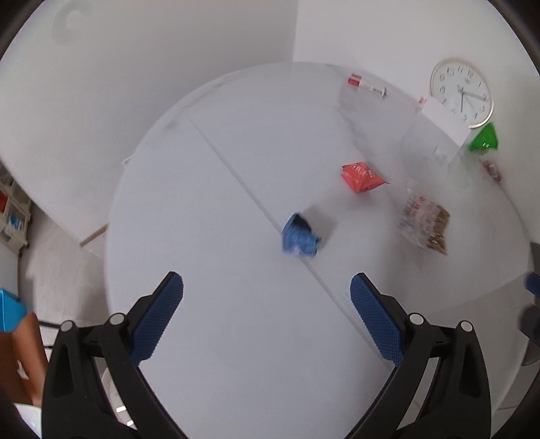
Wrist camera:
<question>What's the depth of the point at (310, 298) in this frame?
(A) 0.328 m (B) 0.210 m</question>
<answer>B</answer>
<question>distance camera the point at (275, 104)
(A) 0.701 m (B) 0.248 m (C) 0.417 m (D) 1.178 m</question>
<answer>C</answer>
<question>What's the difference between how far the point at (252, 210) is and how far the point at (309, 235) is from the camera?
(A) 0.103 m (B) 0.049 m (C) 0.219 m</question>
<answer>B</answer>
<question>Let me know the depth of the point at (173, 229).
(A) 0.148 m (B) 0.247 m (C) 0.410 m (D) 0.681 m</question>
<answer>B</answer>
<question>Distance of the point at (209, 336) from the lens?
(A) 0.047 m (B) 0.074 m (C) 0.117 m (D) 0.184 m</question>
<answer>D</answer>
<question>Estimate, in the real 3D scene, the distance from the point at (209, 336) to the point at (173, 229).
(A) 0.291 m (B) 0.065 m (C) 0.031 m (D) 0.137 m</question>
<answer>D</answer>
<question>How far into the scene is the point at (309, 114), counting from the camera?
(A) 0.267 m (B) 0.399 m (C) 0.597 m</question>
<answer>B</answer>
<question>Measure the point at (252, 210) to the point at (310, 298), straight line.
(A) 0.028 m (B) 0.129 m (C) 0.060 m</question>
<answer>B</answer>
